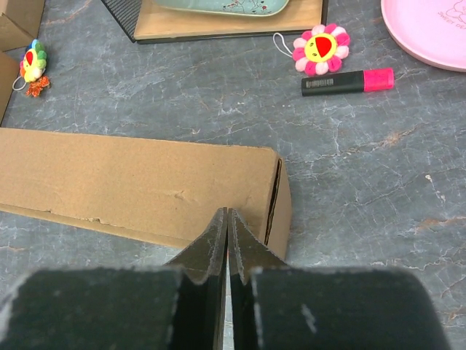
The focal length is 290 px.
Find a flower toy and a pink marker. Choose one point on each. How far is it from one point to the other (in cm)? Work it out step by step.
Flower toy: pixel (33, 65), depth ≈ 47.6 cm
Pink marker: pixel (376, 79), depth ≈ 33.3 cm
Offset across the image ≈ 51.1 cm
Depth offset = 47.6 - 33.3 = 14.3 cm
Distance = √(offset across the image² + depth offset²) = √(51.1² + 14.3²) = 53.1 cm
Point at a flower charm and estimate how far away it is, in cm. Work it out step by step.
Pixel: (321, 49)
Edge pixels: (294, 51), (348, 48)
Span in pixels = √((348 - 294)² + (51 - 48)²) = 54 px
Real span ≈ 6.7 cm
Depth = focal length · real span / span in pixels = 290 · 6.7 / 54 = 36.0 cm
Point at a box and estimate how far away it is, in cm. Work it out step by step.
Pixel: (154, 191)
Edge pixels: (139, 239), (148, 139)
Span in pixels = √((148 - 139)² + (239 - 139)²) = 100 px
Real span ≈ 6.5 cm
Depth = focal length · real span / span in pixels = 290 · 6.5 / 100 = 18.9 cm
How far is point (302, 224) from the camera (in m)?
0.324
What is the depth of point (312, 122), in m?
0.354
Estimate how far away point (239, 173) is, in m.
0.164
